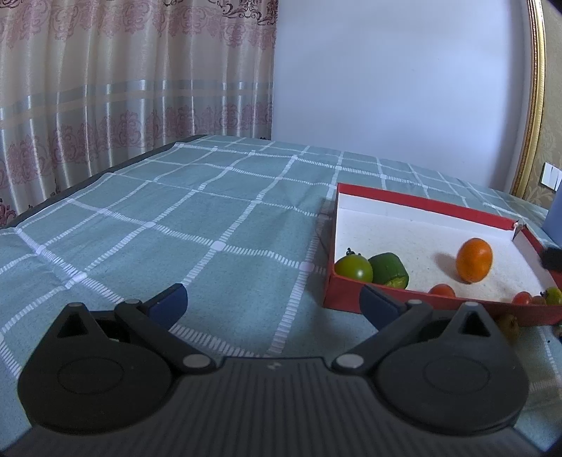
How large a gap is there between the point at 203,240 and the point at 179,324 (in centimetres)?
10.7

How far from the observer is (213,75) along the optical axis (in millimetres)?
936

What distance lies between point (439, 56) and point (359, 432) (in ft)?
4.00

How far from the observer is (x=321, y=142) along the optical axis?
47.58 inches

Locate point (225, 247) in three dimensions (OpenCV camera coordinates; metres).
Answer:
(-0.047, 0.024, 0.248)

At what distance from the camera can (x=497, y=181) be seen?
0.81 metres

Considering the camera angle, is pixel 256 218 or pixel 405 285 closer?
pixel 405 285

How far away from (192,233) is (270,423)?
24.2 centimetres

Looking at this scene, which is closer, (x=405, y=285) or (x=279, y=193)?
(x=405, y=285)

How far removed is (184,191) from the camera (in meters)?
0.35

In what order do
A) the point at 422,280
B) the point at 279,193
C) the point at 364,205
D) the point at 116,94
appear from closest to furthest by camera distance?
the point at 422,280 → the point at 364,205 → the point at 279,193 → the point at 116,94

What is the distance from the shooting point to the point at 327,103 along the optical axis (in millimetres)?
1115

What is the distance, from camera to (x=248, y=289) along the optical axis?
0.659 ft

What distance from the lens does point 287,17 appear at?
1007mm

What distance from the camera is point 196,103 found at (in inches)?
34.82

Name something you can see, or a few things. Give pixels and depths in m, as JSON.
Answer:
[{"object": "green tomato", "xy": [353, 268], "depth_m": 0.182}, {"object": "orange", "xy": [474, 259], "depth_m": 0.198}, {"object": "green pepper", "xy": [389, 269], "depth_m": 0.188}, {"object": "checked tablecloth", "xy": [196, 225], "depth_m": 0.278}, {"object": "red tray", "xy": [421, 203], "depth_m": 0.313}]

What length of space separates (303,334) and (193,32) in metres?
1.00

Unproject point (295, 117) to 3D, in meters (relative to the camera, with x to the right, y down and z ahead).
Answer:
(0.105, -0.520, 1.227)
